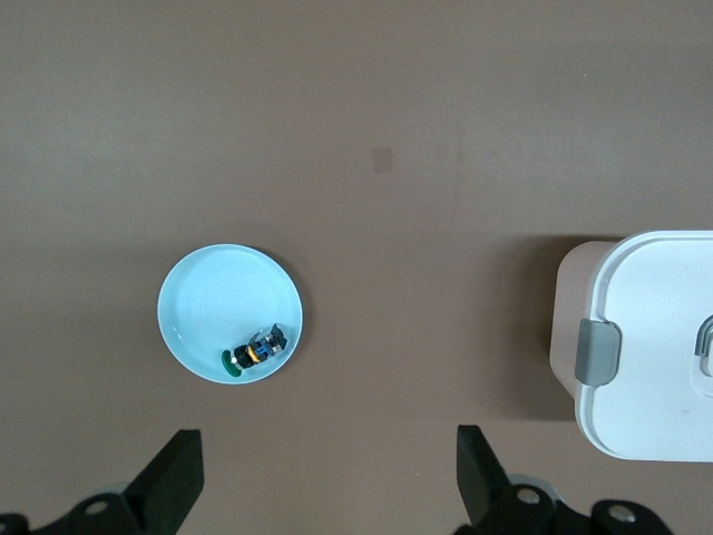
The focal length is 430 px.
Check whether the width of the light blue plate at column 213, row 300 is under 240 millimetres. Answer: Yes.
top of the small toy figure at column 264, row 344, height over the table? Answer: Its top is 58 millimetres up.
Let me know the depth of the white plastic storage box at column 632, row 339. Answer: About 416 millimetres from the camera.
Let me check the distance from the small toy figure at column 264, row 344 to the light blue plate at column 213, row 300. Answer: Straight line: 98 millimetres.
